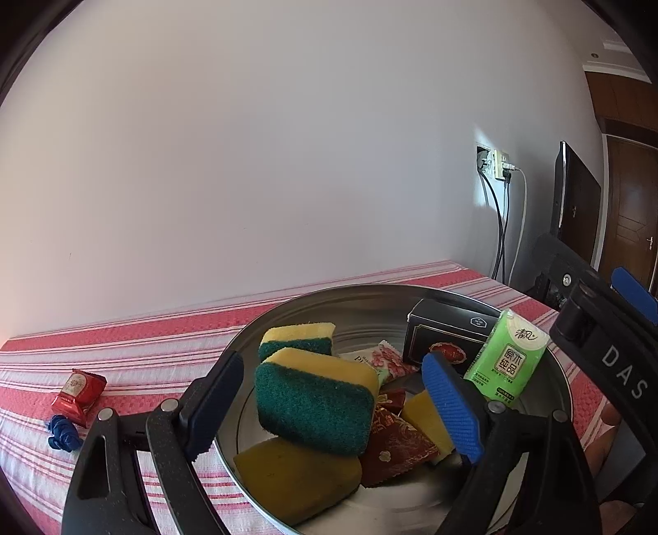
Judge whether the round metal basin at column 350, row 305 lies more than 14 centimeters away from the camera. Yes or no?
yes
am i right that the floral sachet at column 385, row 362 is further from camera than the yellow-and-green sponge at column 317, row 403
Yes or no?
yes
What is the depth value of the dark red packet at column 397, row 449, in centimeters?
12.8
